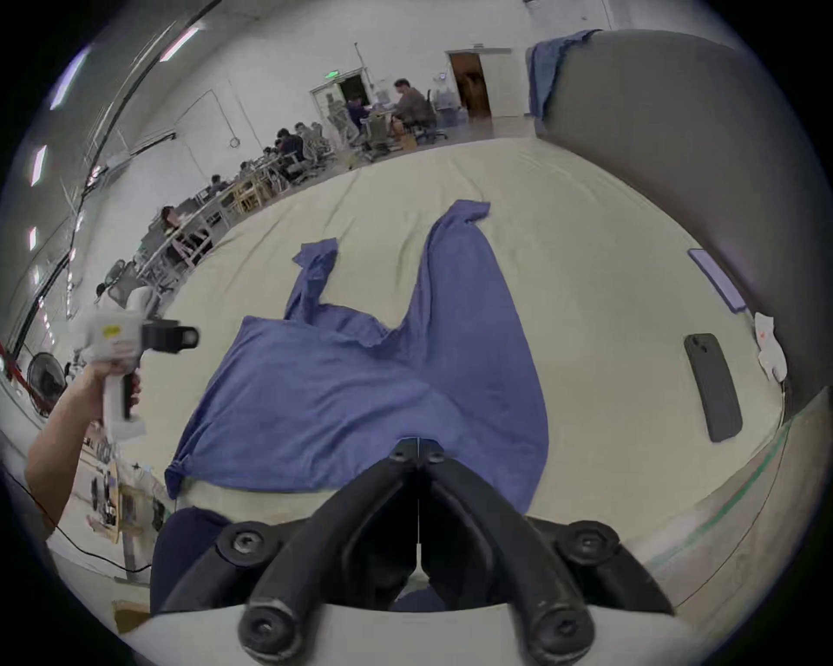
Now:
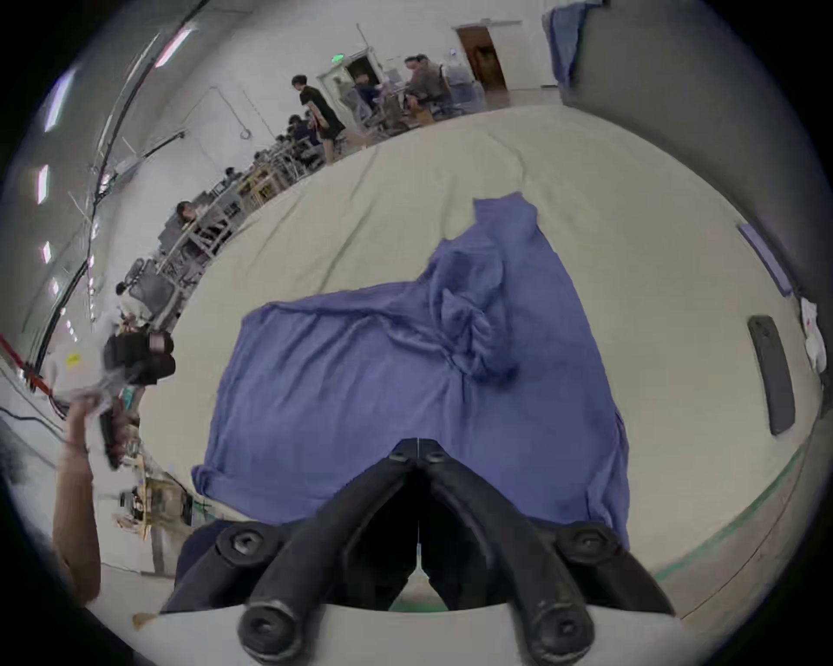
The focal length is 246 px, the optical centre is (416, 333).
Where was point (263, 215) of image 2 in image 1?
[246, 229]
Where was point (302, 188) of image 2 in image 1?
[286, 204]
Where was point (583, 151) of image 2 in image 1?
[548, 181]
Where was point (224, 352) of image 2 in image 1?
[206, 359]
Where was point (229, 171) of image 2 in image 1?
[215, 178]
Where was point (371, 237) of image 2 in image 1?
[346, 259]
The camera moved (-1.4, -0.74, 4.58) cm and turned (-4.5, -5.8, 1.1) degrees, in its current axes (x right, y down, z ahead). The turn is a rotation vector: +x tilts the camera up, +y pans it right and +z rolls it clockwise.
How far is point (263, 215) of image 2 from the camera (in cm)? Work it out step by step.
Match in image 1: (246, 229)
Lens distortion: too large to triangulate
Estimated depth ≈ 101.0 cm
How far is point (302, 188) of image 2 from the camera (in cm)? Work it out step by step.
Match in image 1: (286, 204)
Lens distortion: too large to triangulate
Estimated depth ≈ 96.3 cm
